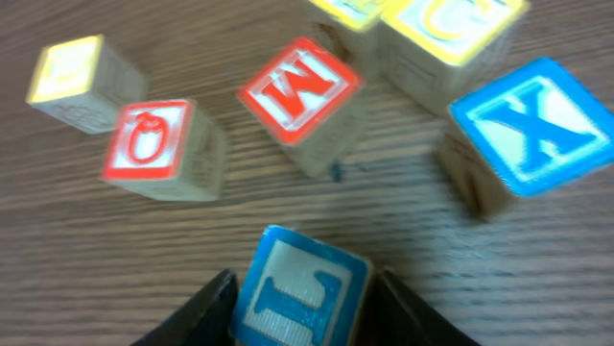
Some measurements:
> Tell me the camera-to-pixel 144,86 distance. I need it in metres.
About 0.160 m
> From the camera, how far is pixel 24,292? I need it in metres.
About 0.137 m
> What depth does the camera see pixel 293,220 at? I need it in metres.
About 0.117 m
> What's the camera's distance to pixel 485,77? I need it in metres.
About 0.115 m
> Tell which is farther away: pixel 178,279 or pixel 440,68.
Pixel 178,279
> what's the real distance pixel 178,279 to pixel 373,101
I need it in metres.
About 0.104 m
